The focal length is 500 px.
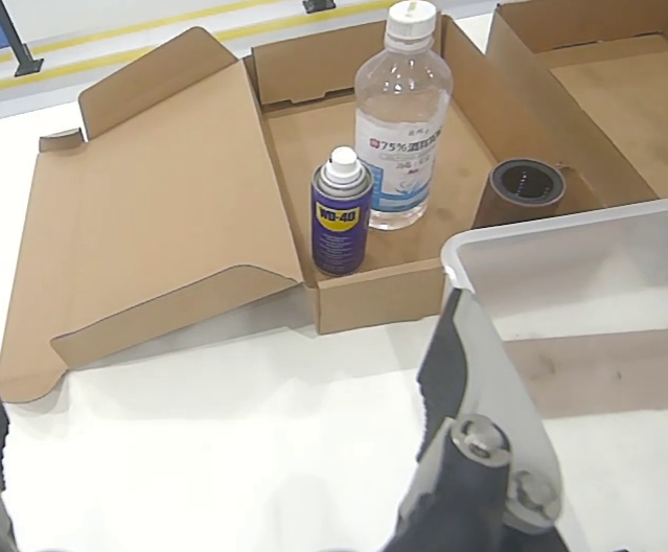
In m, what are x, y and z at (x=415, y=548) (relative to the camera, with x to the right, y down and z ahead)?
(0.011, 0.038, 0.076)

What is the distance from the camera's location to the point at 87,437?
1.137ft

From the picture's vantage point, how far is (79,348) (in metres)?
0.354

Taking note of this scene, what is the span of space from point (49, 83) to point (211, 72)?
80.74 inches

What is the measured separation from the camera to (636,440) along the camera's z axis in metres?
0.372

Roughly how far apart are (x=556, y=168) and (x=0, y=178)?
55.7cm

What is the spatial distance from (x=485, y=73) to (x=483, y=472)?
1.645 feet

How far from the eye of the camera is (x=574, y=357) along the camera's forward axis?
405mm

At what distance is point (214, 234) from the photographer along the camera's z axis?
40.0 centimetres

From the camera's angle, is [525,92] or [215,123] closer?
[215,123]

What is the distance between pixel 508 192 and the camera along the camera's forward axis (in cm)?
40.2

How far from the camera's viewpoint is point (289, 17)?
230.7 centimetres

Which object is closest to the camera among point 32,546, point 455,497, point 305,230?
point 455,497

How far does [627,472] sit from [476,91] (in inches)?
13.99

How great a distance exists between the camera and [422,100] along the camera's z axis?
37.3 centimetres

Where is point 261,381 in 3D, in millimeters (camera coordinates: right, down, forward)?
(-53, 80, 382)

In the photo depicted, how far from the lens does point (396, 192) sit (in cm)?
42.9

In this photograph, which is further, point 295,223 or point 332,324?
point 295,223

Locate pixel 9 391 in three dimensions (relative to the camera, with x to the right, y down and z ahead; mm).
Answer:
(-257, 96, 356)

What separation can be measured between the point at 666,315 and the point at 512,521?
1.304 feet

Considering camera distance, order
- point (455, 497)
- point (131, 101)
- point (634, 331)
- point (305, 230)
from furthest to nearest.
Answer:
point (131, 101)
point (305, 230)
point (634, 331)
point (455, 497)

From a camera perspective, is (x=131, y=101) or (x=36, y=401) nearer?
(x=36, y=401)

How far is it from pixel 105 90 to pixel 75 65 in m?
2.059
